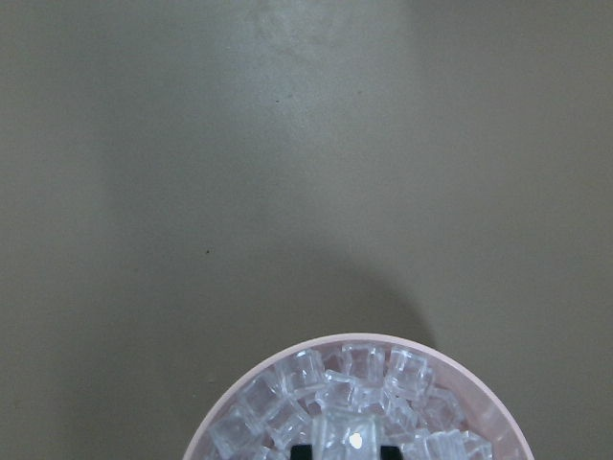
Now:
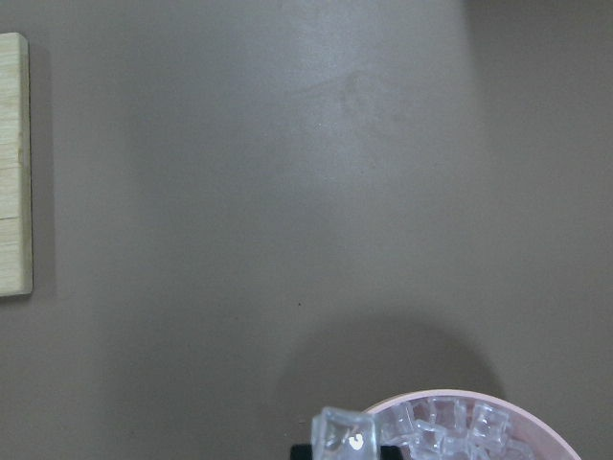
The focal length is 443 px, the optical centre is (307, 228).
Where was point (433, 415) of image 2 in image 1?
[349, 365]
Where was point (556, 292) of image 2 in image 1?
[491, 231]
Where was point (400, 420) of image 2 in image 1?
[306, 371]
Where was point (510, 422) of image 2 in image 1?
[431, 368]
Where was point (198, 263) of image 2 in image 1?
[91, 207]
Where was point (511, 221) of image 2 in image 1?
[445, 155]
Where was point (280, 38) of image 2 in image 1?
out of view
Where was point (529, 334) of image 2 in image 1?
[462, 277]
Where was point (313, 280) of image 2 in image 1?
[225, 224]
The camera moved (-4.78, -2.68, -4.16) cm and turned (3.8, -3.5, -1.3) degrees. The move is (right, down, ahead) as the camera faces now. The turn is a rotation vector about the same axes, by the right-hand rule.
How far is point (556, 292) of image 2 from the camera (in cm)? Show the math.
Match in image 1: (491, 231)
Lens distortion: small
Corrected for the turn = (491, 231) rotated by (-3.8, 3.5, 1.3) degrees = (524, 266)
Shift in x = 524 - 556 = -32 px
Pixels from centre = 524 - 307 = 217 px
Depth = (focal length * move right - pixels from centre * move ahead) / shift = (443 * (-4.78) - 217 * (-4.16)) / (-32) = (-2117.54 - (-902.72)) / (-32) = -1214.82 / (-32) = 38.0 cm
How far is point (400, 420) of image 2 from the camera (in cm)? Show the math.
Match in image 1: (306, 371)
Lens distortion: small
Corrected for the turn = (306, 371) rotated by (-3.8, 3.5, 1.3) degrees = (330, 405)
Shift in x = 330 - 400 = -70 px
Pixels from centre = 330 - 307 = 23 px
Depth = (focal length * move right - pixels from centre * move ahead) / shift = (443 * (-4.78) - 23 * (-4.16)) / (-70) = (-2117.54 - (-95.68)) / (-70) = -2021.86 / (-70) = 28.9 cm
